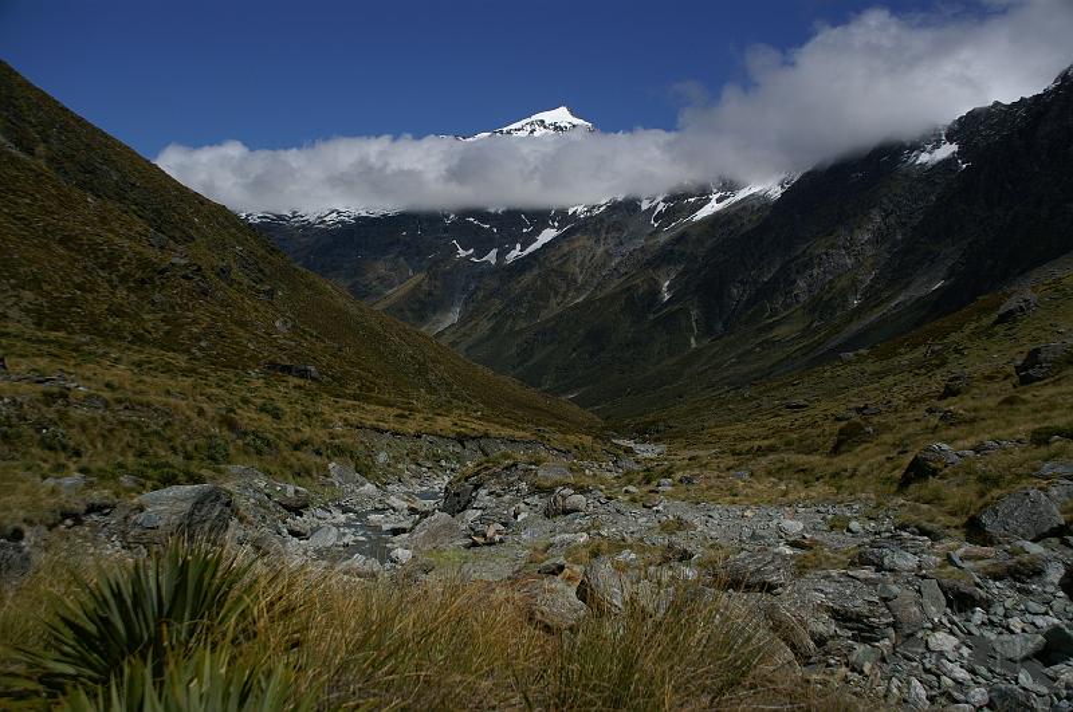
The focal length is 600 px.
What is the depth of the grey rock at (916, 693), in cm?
603.7
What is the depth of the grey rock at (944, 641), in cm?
702.7
